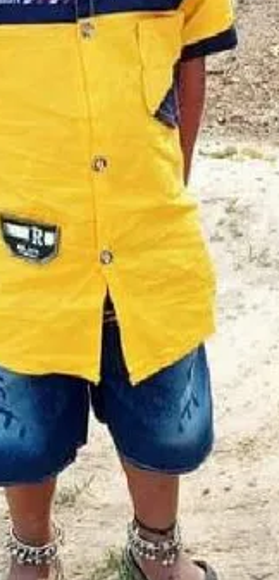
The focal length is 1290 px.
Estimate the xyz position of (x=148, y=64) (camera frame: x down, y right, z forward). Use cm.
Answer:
(-28, 1, 160)

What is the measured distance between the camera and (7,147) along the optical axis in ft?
5.33

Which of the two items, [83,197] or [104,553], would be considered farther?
[104,553]

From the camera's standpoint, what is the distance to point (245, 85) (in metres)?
4.04

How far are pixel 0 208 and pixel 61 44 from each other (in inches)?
9.5

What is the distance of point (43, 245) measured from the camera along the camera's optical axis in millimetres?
1654

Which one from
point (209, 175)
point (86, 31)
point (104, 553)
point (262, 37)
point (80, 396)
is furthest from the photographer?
point (262, 37)

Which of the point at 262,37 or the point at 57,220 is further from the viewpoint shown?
the point at 262,37

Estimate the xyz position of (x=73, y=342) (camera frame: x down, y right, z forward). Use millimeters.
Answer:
(67, -86, 1695)

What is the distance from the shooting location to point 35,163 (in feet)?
5.31

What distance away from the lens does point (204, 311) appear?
5.74 ft

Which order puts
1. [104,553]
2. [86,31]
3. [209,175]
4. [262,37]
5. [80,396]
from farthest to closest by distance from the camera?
[262,37] > [209,175] > [104,553] > [80,396] > [86,31]

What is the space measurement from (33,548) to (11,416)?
0.35 metres

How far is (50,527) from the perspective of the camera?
6.83 ft

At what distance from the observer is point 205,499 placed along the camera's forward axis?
7.76 feet

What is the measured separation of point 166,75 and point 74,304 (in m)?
0.32

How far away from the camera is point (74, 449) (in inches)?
74.1

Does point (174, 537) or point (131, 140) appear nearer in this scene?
point (131, 140)

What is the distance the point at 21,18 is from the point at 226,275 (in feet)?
4.86

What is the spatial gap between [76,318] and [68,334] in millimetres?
25

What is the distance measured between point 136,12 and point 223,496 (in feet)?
3.54

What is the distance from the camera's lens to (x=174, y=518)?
2066 millimetres

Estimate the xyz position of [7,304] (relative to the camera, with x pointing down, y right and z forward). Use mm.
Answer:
(18, -172, 1692)
